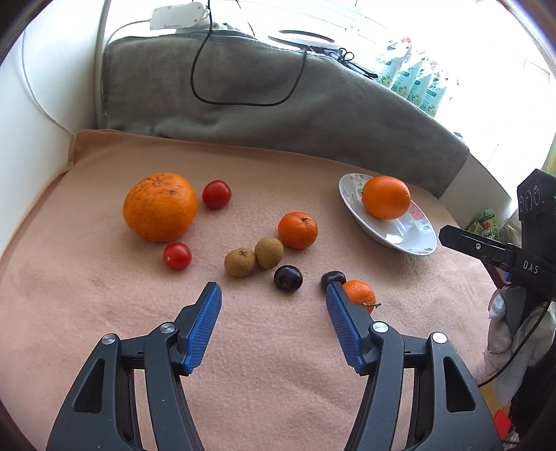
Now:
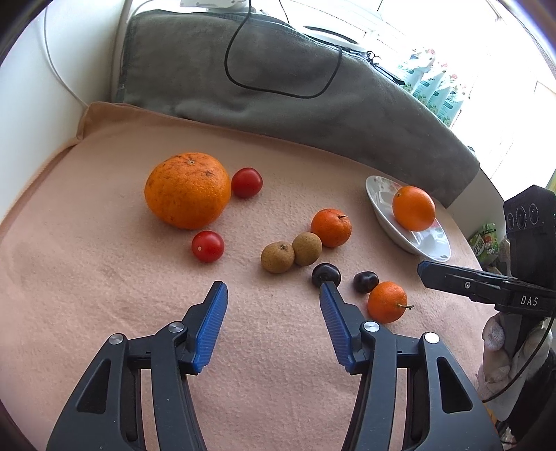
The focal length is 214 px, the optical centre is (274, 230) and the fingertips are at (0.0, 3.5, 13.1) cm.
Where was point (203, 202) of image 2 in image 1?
[169, 217]
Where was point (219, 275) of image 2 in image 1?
[187, 281]
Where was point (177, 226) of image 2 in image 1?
[151, 239]
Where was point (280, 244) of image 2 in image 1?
[240, 250]
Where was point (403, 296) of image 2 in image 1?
[369, 294]
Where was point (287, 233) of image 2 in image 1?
[253, 239]
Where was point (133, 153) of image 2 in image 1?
[118, 175]
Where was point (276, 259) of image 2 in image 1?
[235, 264]
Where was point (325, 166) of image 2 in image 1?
[301, 169]
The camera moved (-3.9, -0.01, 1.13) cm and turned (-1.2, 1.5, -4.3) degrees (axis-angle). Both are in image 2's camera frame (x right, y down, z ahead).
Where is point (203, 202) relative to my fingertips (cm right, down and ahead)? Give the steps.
In image 1: (169, 217)
Lens distortion: too large to triangulate
Depth ≈ 15.0 cm
Right of the camera ≈ -5.2 cm
Down from the camera ≈ -2.1 cm
From the fingertips = (right, down, depth) - fingertips = (-5.2, -2.1, 15.0) - (0.0, 3.5, 13.1) = (-5.2, -5.6, 1.9) cm
Between the fingers? no
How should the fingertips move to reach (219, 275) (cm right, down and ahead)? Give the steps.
In image 1: (187, 281)
Lens distortion: too large to triangulate
Depth ≈ 15.3 cm
Right of the camera ≈ -4.1 cm
Down from the camera ≈ 3.3 cm
From the fingertips = (right, down, depth) - fingertips = (-4.1, 3.3, 15.3) - (0.0, 3.5, 13.1) = (-4.1, -0.2, 2.2) cm
Between the fingers? no
